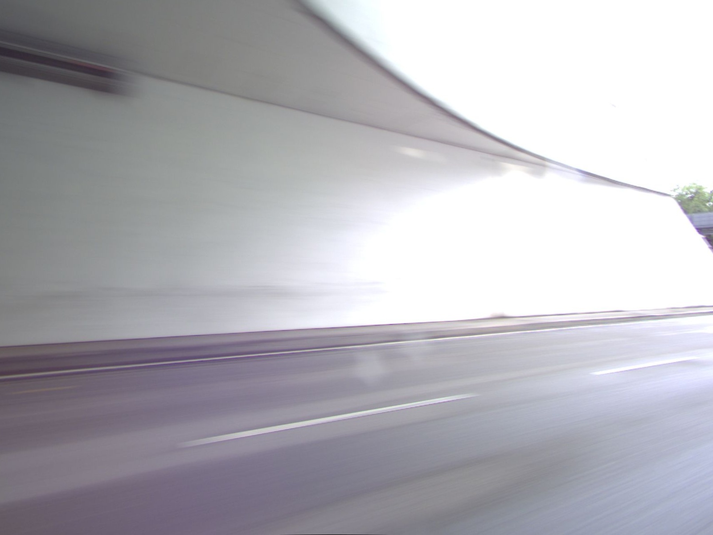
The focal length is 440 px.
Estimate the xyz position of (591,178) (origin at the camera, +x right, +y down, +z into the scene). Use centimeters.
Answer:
(866, -316, 1672)

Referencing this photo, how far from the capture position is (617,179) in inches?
703

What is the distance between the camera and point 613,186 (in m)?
17.7

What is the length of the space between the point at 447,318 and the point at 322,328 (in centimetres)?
346

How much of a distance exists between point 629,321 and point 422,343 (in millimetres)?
7726

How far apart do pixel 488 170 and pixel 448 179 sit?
1714 mm

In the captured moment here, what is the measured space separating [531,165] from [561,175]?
1.66m

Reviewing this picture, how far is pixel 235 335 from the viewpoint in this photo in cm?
778

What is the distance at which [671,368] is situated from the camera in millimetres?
6802

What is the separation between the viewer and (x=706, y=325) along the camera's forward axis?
41.0 ft

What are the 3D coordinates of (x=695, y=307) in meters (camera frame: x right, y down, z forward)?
(13.71, 1.57, 18.41)

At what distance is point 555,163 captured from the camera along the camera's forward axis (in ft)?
50.7

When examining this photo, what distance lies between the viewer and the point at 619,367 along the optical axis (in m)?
6.82

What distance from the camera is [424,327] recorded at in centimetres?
1011

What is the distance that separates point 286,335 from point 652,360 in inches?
245

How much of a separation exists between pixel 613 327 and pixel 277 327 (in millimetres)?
8579

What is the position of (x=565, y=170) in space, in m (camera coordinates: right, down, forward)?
(7.33, -3.26, 15.82)

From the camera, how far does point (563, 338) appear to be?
929 cm
